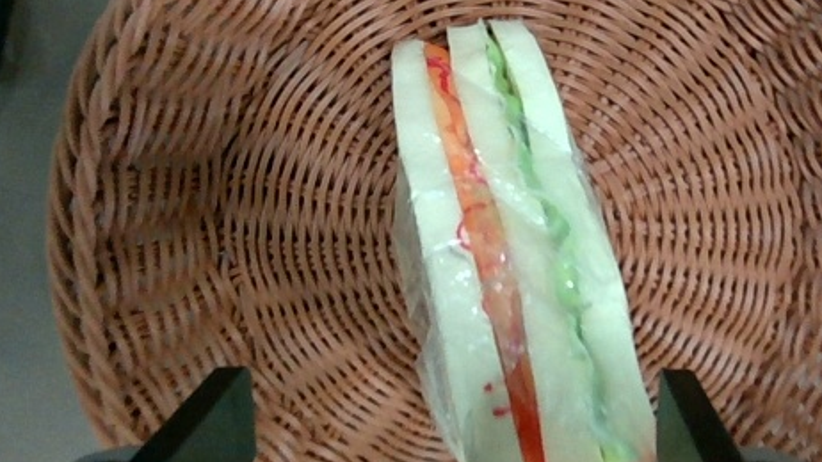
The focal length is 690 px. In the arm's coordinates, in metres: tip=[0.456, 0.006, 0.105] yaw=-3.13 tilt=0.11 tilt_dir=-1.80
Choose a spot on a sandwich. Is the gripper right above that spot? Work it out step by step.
Sandwich: pixel (507, 297)
Going straight down, the gripper lands at: (460, 384)
Offset right in the image ≈ 0.012 m
Offset up in the image ≈ 0.019 m
Image right, in the arm's axes = (cos(yaw), sin(yaw)) = (cos(-3.13), sin(-3.13)) = (-1.000, -0.012)
Image up, in the arm's axes = (-sin(yaw), cos(yaw)) = (0.012, -1.000)
Move = offset right × image right + offset up × image up = 0.012 × (-1.000, -0.012) + 0.019 × (0.012, -1.000) = (-0.012, -0.019) m
Goal = tip + move = (0.456, 0.006) + (-0.012, -0.019) = (0.444, -0.013) m
Distance to move = √((-0.012)² + (-0.019)²) = 0.022 m
Lined up (within 0.02 m)? 0.022 ≥ 0.02, so no
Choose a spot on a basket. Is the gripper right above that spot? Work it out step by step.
Basket: pixel (792, 84)
Going straight down, the gripper lands at: (460, 384)
Offset right in the image ≈ 0.117 m
Offset up in the image ≈ 0.075 m
Image right, in the arm's axes = (cos(yaw), sin(yaw)) = (cos(-3.13), sin(-3.13)) = (-1.000, -0.012)
Image up, in the arm's axes = (-sin(yaw), cos(yaw)) = (0.012, -1.000)
Move = offset right × image right + offset up × image up = 0.117 × (-1.000, -0.012) + 0.075 × (0.012, -1.000) = (-0.116, -0.076) m
Goal = tip + move = (0.456, 0.006) + (-0.116, -0.076) = (0.340, -0.070) m
Distance to move = √((-0.116)² + (-0.076)²) = 0.139 m
Lined up (within 0.02 m)? 0.139 ≥ 0.02, so no
